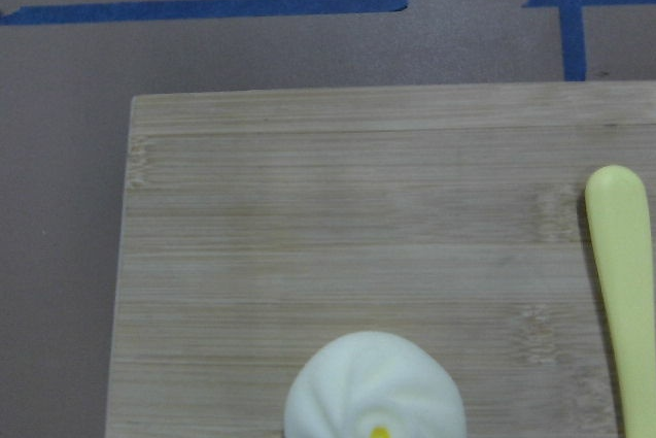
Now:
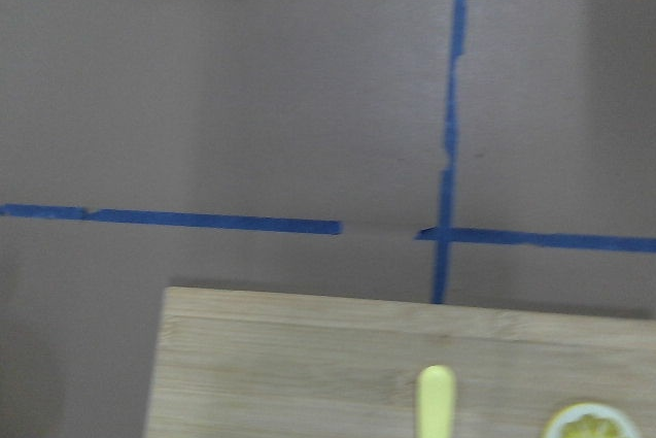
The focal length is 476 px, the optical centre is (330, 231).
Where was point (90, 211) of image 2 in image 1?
[6, 12]
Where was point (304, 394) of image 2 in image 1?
[385, 239]
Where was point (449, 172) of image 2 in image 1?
out of view
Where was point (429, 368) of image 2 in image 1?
[600, 171]
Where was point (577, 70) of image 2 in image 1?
out of view
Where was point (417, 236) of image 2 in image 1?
[527, 2]
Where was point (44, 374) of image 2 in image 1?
out of view
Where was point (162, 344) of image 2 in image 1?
[129, 184]
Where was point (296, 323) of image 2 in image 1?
[358, 128]
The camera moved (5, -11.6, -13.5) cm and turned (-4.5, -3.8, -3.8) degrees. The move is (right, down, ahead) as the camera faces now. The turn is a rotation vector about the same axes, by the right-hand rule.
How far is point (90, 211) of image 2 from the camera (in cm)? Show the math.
In image 1: (6, 12)
Lens distortion: small
With the camera's turn undone = (6, 12) rotated by (4.5, 3.8, 3.8) degrees = (54, -45)
Disparity in y = -45 - 211 = -256 px
Pixels from centre = -45 - 231 = -276 px
Depth = (focal length · move down - pixels from centre · move ahead) / disparity = (476 · (-11.6) - (-276) · (-13.5)) / (-256) = (-5521.6 - 3726) / (-256) = -9247.6 / (-256) = 36.1 cm
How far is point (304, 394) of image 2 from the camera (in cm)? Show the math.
In image 1: (385, 239)
Lens distortion: small
With the camera's turn undone = (385, 239) rotated by (4.5, 3.8, 3.8) degrees = (418, 206)
Disparity in y = 206 - 394 = -188 px
Pixels from centre = 206 - 231 = -25 px
Depth = (focal length · move down - pixels from centre · move ahead) / disparity = (476 · (-11.6) - (-25) · (-13.5)) / (-188) = (-5521.6 - 337.5) / (-188) = -5859.1 / (-188) = 31.2 cm
